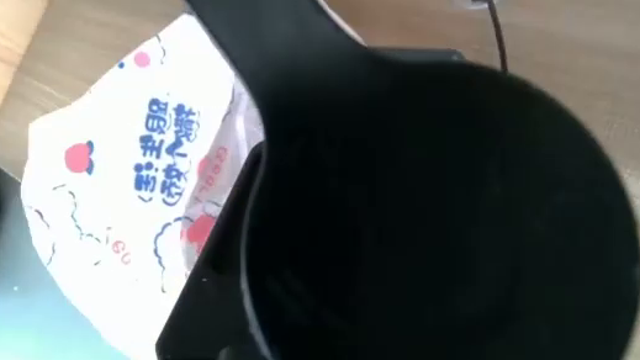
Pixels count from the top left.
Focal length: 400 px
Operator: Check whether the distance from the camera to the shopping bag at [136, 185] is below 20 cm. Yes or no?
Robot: No.
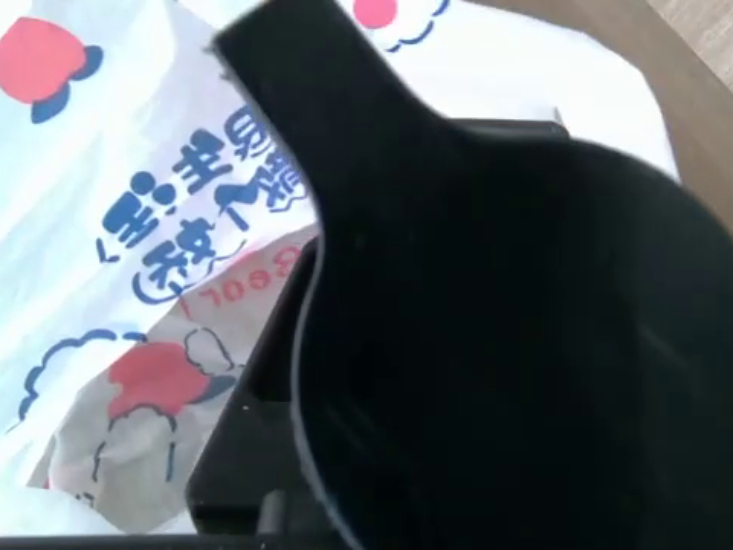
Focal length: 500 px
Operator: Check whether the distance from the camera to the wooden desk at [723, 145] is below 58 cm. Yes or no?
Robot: Yes.
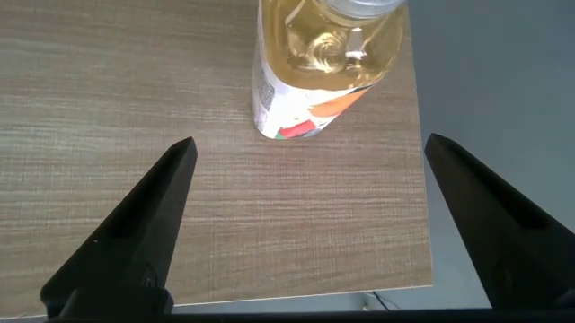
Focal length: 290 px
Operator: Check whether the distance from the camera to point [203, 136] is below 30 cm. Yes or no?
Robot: Yes.
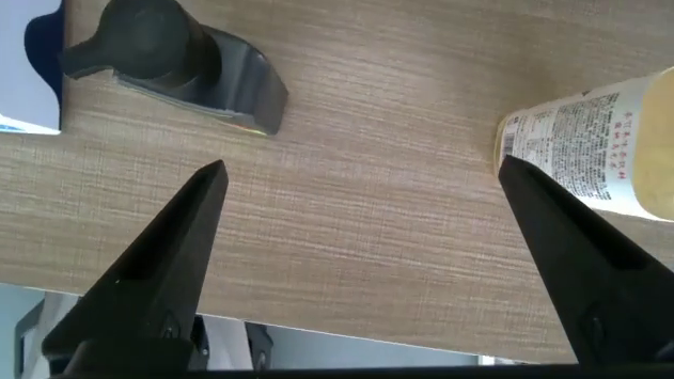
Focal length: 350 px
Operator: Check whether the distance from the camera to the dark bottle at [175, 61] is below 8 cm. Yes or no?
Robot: No.
